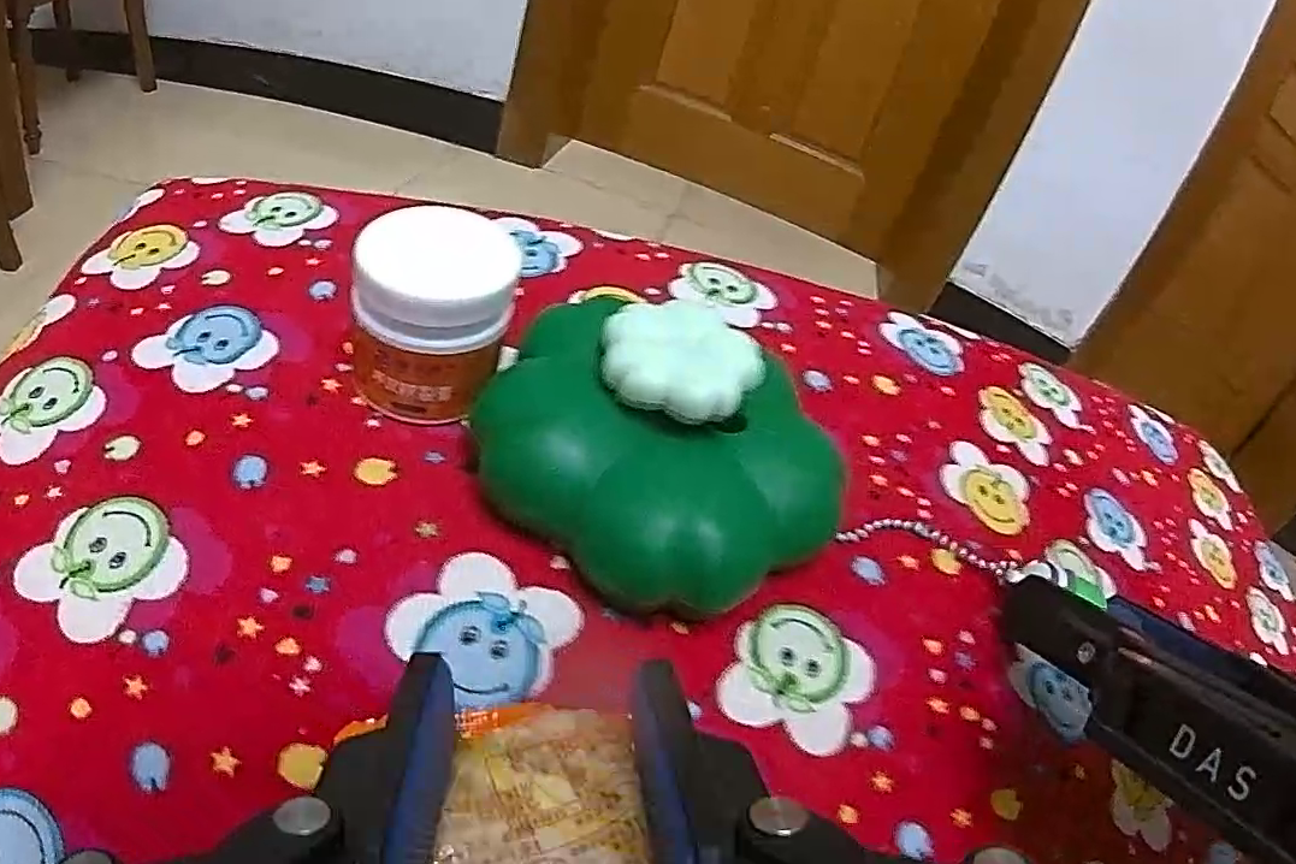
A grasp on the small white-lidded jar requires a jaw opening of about 3.7 cm.
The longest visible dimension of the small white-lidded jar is 5.5 cm.
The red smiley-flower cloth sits 14.5 cm from the camera.
